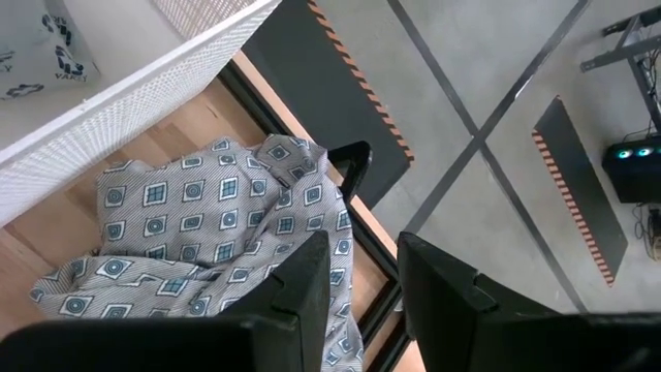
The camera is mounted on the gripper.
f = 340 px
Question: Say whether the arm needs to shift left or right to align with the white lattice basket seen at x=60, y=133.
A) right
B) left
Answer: B) left

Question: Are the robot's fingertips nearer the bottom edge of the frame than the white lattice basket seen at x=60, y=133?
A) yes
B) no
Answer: A) yes

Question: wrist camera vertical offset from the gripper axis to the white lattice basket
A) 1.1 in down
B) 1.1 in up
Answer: B) 1.1 in up

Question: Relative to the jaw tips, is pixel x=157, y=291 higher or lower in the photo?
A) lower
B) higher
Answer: A) lower

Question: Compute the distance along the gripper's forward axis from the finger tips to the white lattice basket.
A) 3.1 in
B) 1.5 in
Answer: B) 1.5 in

